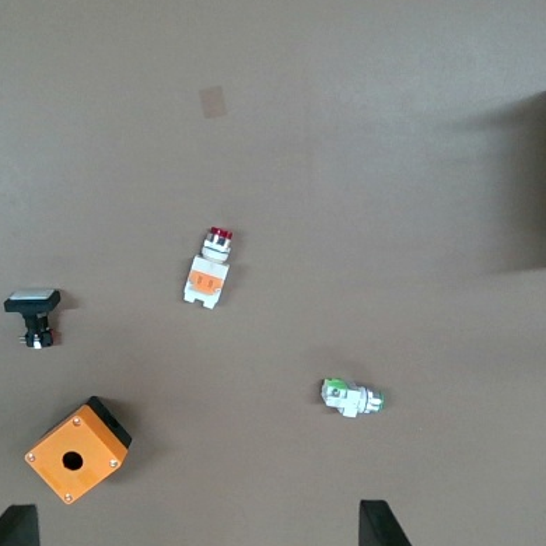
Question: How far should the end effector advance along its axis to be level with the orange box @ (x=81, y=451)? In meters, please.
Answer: Approximately 0.388 m

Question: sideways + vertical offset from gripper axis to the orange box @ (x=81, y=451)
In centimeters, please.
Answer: 15.1 cm left, 11.9 cm down

